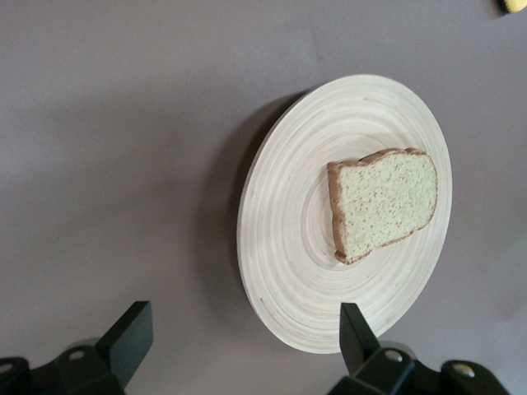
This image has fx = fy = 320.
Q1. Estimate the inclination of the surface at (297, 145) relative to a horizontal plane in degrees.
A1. About 21°.

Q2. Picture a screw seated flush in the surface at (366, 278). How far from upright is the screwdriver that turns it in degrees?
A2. About 14°.

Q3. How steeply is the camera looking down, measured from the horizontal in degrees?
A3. About 60°.

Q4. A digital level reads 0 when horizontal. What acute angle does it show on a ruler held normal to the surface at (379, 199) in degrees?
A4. About 83°.

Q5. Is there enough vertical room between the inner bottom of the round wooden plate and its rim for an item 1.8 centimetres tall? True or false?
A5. True.

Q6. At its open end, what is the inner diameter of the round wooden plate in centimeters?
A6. About 28.4 centimetres.

